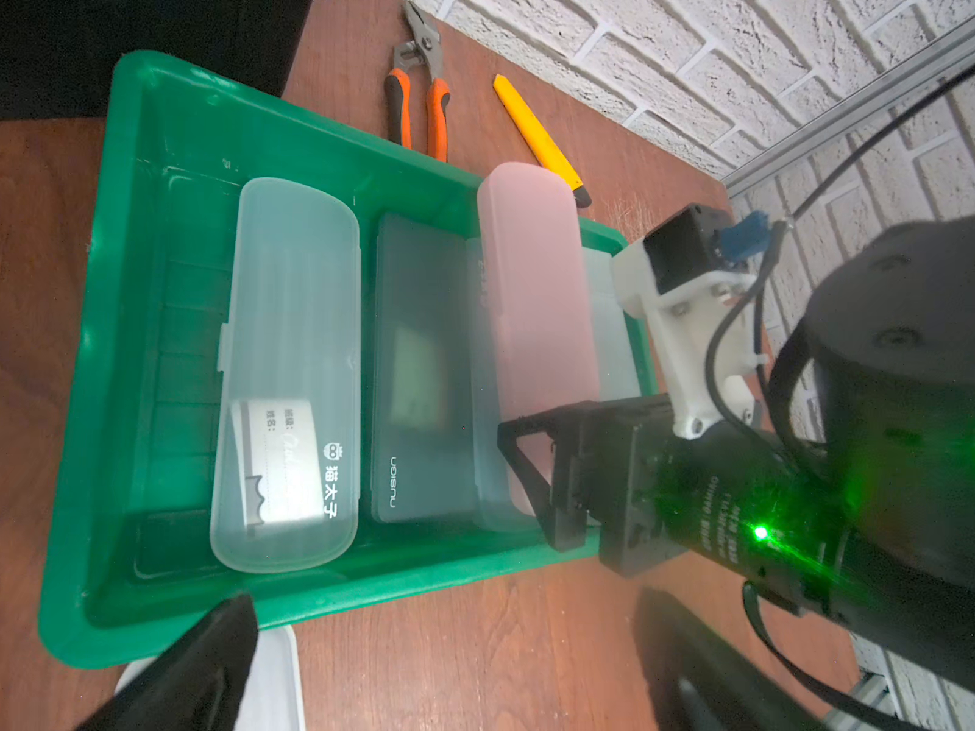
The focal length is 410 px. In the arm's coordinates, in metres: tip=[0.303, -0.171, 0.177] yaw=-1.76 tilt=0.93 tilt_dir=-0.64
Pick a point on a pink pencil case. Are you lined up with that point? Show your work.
Pink pencil case: at (528, 219)
Spot straight below the gripper: (318, 568)
Gap right in the picture ≈ 0.095 m
Gap up in the picture ≈ 0.186 m
Picture right, in the arm's axes = (cos(yaw), sin(yaw)) = (cos(-1.76), sin(-1.76)) = (-0.188, -0.982)
Picture up, in the arm's axes = (-sin(yaw), cos(yaw)) = (0.982, -0.188)
Move = gap right * picture right + gap up * picture up = 0.095 * (-0.188, -0.982) + 0.186 * (0.982, -0.188) = (0.165, -0.128) m
Goal = tip + move = (0.303, -0.171) + (0.165, -0.128) = (0.468, -0.299) m
Length of the move = sqrt(0.165^2 + (-0.128)^2) = 0.209 m
Lined up (within 0.02 m)? 0.209 >= 0.02, so no
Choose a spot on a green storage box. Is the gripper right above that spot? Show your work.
Green storage box: at (199, 133)
Spot straight below the gripper: (318, 568)
Gap right in the picture ≈ -0.085 m
Gap up in the picture ≈ 0.210 m
Picture right, in the arm's axes = (cos(yaw), sin(yaw)) = (cos(-1.76), sin(-1.76)) = (-0.188, -0.982)
Picture up, in the arm's axes = (-sin(yaw), cos(yaw)) = (0.982, -0.188)
Move = gap right * picture right + gap up * picture up = -0.085 * (-0.188, -0.982) + 0.210 * (0.982, -0.188) = (0.222, 0.044) m
Goal = tip + move = (0.303, -0.171) + (0.222, 0.044) = (0.525, -0.127) m
Length of the move = sqrt(0.222^2 + 0.044^2) = 0.226 m
Lined up (within 0.02 m)? 0.226 >= 0.02, so no
